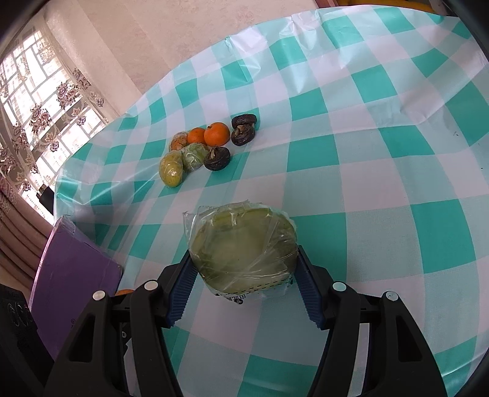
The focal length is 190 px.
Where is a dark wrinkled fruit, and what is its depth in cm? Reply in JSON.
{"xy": [218, 157], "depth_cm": 24.9}
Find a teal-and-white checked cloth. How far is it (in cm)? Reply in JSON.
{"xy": [369, 101], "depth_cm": 19.2}
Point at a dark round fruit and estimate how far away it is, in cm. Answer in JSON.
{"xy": [245, 119], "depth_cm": 27.7}
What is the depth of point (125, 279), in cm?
21.1
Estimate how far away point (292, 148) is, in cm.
21.8
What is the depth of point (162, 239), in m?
0.226
